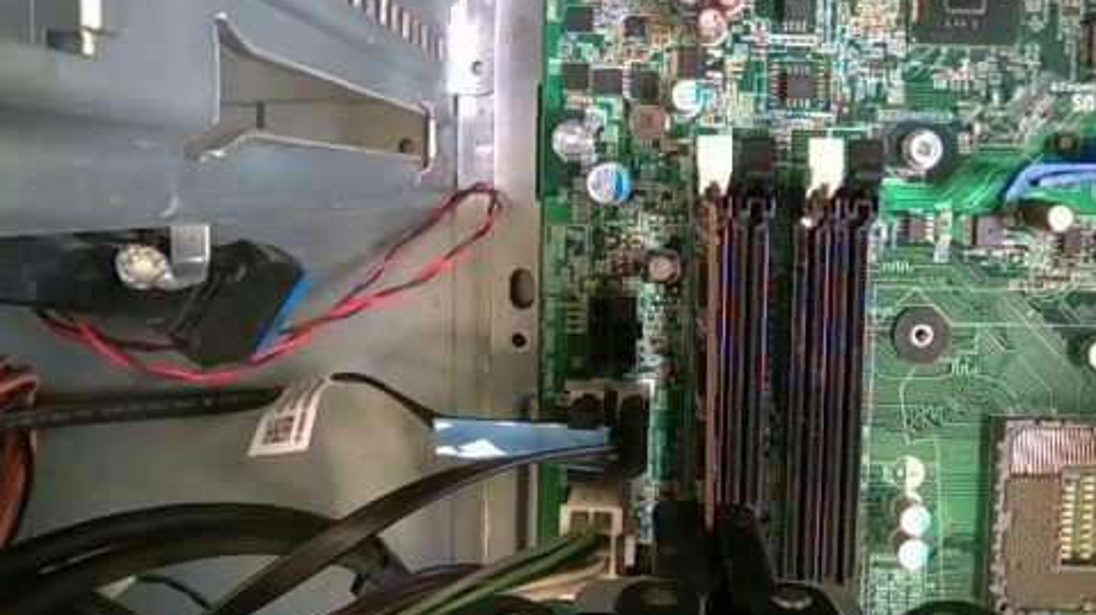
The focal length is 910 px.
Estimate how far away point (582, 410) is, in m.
0.180
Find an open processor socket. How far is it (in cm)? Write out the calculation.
Position in the image: (1087, 508)
Edges: (1092, 421), (1092, 611)
Size in the image = 611 - 421 = 190 px
Real size ≈ 4.1 cm
Distance from the camera = focal length · real size / size in the image = 910 · 4.1 / 190 = 19.6 cm
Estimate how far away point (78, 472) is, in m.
0.200
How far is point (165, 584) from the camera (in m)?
0.188
